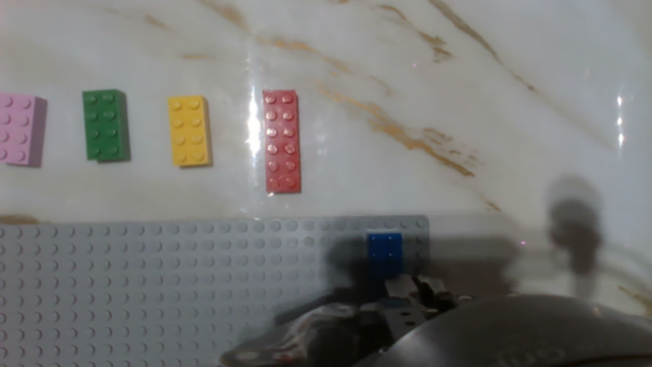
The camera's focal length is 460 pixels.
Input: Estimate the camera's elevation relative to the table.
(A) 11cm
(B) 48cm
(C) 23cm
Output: C
